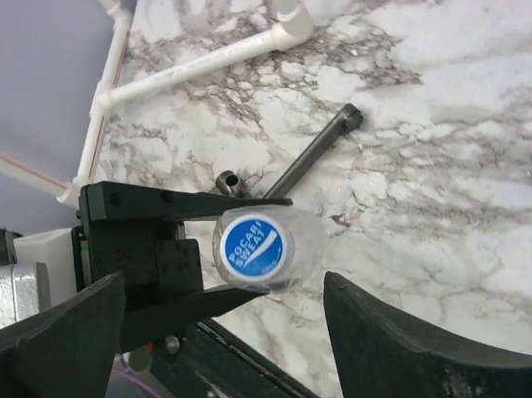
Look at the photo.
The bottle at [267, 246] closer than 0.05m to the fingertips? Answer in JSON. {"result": true}
